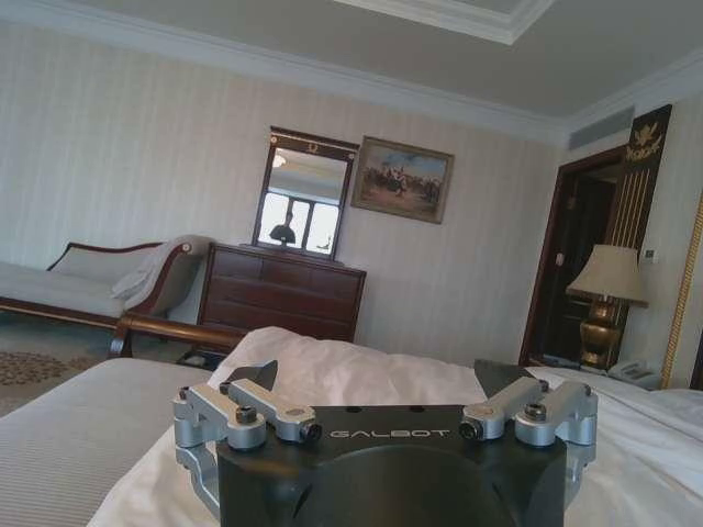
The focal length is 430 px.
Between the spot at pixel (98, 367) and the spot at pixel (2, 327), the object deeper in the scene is the spot at pixel (2, 327).
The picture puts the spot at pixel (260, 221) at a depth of 3.54 metres.
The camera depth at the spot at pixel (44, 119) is 3.38 metres.
